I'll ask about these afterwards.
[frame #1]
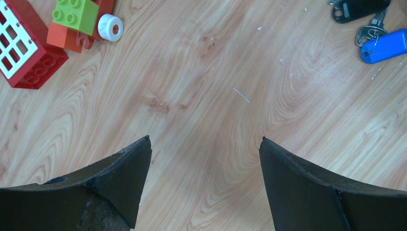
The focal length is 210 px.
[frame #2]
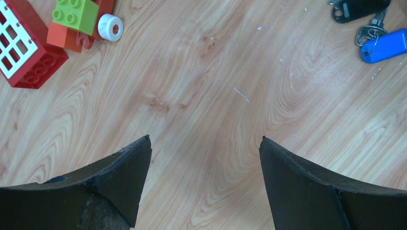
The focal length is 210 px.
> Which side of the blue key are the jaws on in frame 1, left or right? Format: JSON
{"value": "left"}
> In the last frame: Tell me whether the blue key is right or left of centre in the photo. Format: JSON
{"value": "right"}
